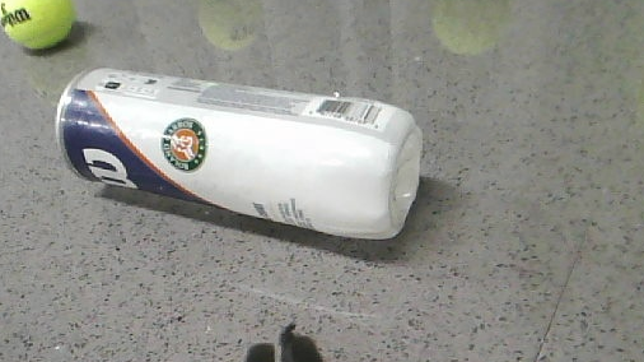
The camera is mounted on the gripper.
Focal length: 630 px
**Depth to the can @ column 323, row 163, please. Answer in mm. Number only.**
305

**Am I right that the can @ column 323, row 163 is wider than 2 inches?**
yes

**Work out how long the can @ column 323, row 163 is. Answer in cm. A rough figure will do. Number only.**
21

